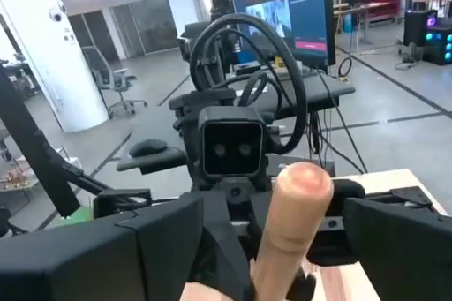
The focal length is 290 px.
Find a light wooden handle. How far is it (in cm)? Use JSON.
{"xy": [289, 225], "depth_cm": 10.2}
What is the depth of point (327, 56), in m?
0.713
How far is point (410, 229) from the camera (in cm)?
7.7
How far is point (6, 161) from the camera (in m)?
3.337
